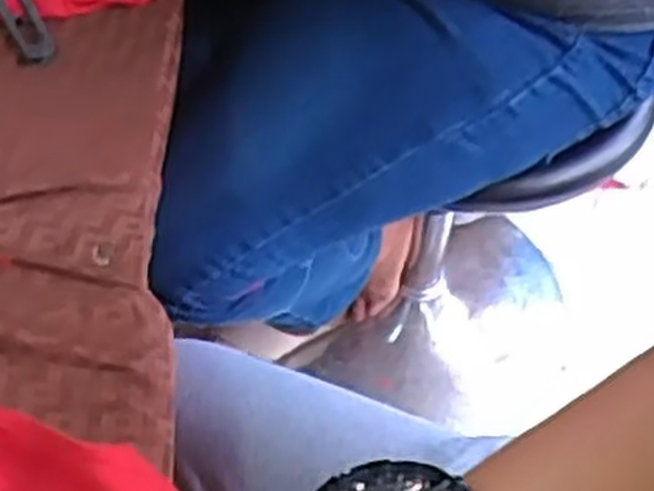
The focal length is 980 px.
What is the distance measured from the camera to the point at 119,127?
0.556 metres

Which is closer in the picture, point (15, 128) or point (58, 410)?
point (58, 410)

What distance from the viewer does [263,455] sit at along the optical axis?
57.0 cm

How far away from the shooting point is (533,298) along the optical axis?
1.305 m

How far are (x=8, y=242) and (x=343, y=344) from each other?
2.343ft

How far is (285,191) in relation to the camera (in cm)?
70.5

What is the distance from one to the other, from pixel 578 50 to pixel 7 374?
0.470 meters

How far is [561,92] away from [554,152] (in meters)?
0.057

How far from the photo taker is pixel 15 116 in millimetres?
552

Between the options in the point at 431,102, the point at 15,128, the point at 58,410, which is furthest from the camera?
the point at 431,102

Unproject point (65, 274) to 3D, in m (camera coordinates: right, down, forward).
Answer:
(-0.133, 0.015, 0.492)

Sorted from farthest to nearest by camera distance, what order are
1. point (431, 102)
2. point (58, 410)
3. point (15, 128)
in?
point (431, 102) > point (15, 128) > point (58, 410)

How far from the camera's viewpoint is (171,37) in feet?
1.976

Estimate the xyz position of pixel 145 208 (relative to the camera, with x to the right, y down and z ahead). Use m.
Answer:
(-0.099, -0.020, 0.528)

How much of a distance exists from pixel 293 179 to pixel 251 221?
0.045 m

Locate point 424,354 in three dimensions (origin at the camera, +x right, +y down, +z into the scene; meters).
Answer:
(0.111, 0.125, 1.155)

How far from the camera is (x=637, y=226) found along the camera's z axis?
1.370 m

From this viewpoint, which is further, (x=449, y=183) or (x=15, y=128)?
(x=449, y=183)

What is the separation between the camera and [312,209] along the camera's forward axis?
717 millimetres

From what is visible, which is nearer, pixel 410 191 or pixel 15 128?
pixel 15 128

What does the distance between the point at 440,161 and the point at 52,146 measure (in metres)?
0.297

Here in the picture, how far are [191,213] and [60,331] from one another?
9.56 inches

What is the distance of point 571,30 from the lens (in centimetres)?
71.7
